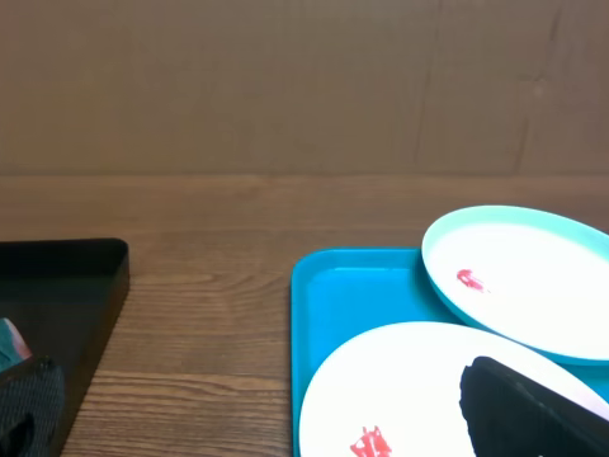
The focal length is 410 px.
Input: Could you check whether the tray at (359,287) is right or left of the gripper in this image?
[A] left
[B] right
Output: B
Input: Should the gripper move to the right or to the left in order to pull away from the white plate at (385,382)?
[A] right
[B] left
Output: B
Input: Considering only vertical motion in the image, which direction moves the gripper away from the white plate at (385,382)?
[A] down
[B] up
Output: B
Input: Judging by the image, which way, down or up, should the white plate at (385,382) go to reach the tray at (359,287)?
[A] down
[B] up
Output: B
